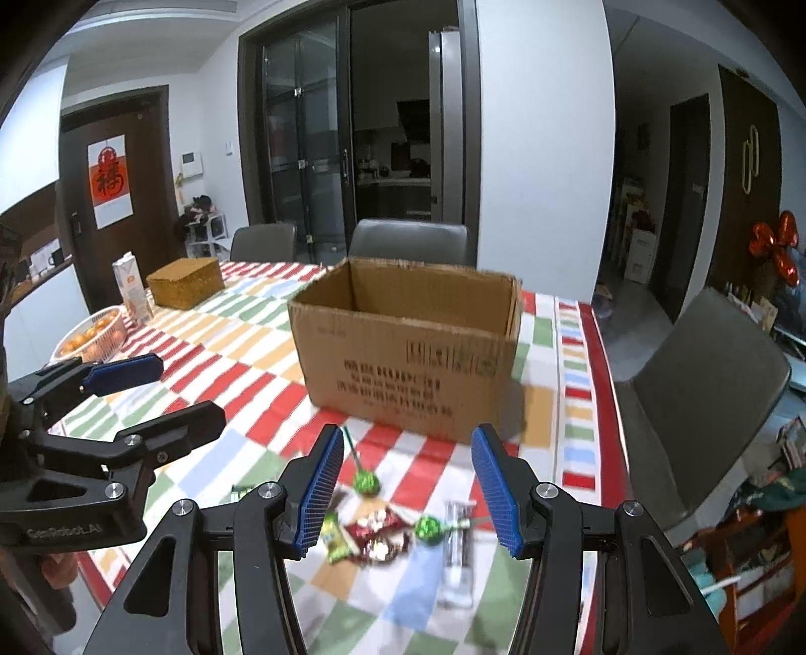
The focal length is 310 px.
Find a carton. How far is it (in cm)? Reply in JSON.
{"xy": [404, 344], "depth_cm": 27.3}
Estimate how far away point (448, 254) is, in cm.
81.4
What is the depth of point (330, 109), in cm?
134.2
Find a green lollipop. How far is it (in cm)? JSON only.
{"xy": [365, 483], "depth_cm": 27.3}
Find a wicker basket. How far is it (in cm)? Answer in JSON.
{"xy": [186, 282], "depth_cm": 63.5}
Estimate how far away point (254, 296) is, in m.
0.701
